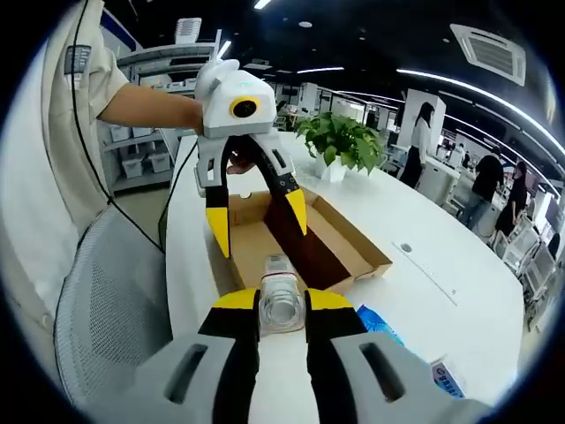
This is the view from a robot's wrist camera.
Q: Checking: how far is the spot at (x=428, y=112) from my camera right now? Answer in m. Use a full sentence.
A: The depth of the spot at (x=428, y=112) is 1.710 metres.
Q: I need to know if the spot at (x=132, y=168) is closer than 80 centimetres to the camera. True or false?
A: false
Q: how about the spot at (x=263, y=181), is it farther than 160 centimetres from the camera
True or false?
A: false
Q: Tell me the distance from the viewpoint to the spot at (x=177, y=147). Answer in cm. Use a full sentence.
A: The estimated depth of the spot at (x=177, y=147) from the camera is 122.3 centimetres.
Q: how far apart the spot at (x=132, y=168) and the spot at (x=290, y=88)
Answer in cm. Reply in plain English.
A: Straight-line distance, the spot at (x=132, y=168) to the spot at (x=290, y=88): 578.7 centimetres.
